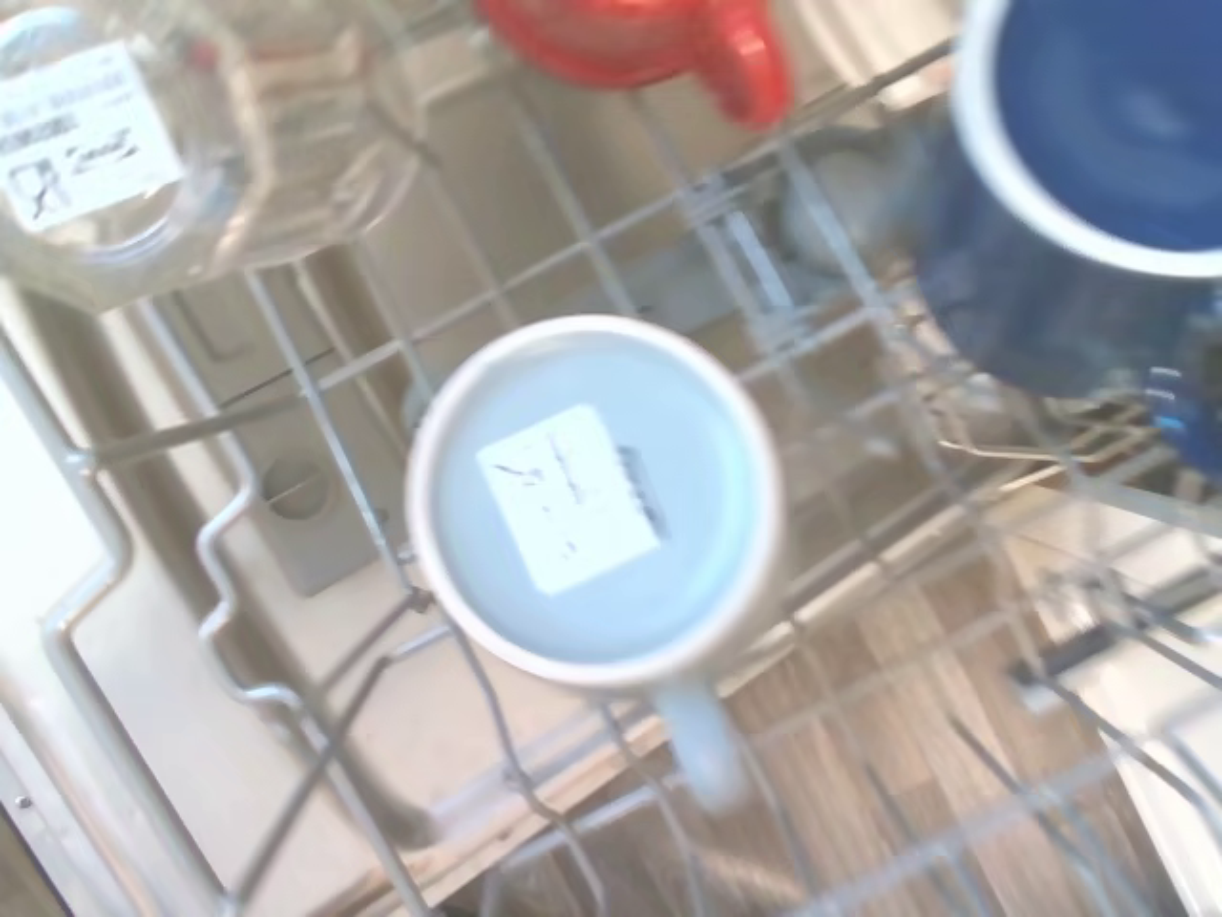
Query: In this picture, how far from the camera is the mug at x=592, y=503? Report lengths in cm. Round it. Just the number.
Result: 24
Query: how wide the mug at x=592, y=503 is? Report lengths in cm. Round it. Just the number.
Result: 8
